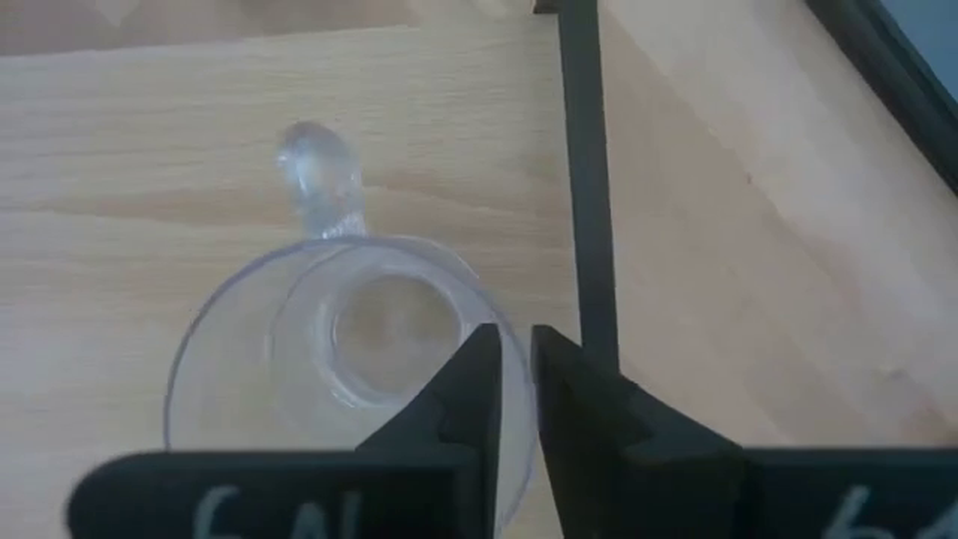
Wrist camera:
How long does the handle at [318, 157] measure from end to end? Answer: Approximately 1.6 inches.
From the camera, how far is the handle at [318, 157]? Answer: Approximately 6.8 inches.
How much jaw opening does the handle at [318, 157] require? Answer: Approximately 1.0 inches.
